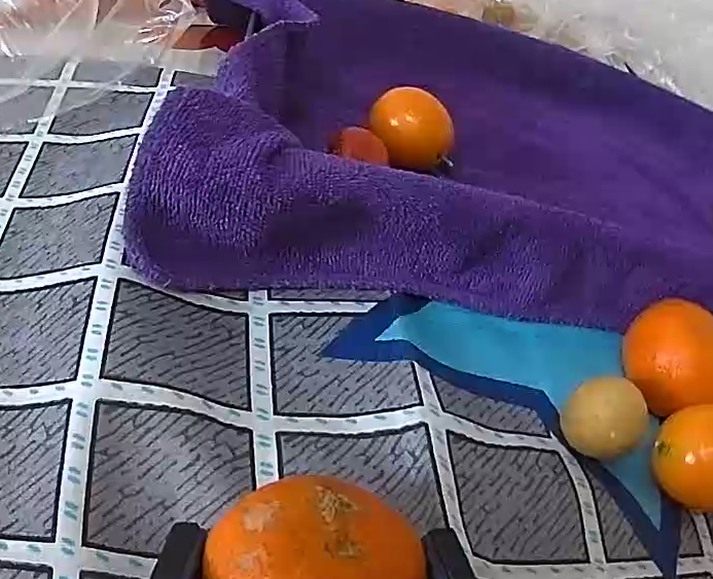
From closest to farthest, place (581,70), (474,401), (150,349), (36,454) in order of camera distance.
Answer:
1. (36,454)
2. (150,349)
3. (474,401)
4. (581,70)

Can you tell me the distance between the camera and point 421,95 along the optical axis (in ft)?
0.764

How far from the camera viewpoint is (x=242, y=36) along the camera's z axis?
31.9cm

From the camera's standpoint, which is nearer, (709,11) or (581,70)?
(581,70)

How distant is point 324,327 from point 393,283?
2.7 centimetres

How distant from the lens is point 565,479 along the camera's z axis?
15.2 cm

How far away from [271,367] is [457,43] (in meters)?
0.249

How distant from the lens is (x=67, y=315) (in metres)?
0.146

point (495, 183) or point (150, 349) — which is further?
point (495, 183)

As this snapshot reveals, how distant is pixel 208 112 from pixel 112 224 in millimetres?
44

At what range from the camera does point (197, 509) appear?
119 millimetres

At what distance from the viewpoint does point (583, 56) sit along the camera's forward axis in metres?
0.353

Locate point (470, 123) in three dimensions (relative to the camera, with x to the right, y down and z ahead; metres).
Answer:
(0.055, -0.080, 0.293)

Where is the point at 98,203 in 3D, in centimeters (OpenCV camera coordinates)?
(-7.8, -2.8, 18.1)

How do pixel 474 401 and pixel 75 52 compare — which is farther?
pixel 75 52

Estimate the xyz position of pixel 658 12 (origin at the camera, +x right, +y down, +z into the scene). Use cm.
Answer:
(23.2, -22.0, 41.5)

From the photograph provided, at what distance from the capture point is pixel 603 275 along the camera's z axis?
0.189 metres

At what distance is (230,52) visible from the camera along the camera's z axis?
0.673 ft

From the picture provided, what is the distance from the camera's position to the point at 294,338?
16.7 cm

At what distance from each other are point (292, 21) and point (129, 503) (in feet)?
0.700

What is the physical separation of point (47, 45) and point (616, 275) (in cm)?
24.7

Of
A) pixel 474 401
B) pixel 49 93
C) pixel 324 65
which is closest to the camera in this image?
pixel 474 401

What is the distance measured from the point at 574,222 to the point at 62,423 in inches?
5.89
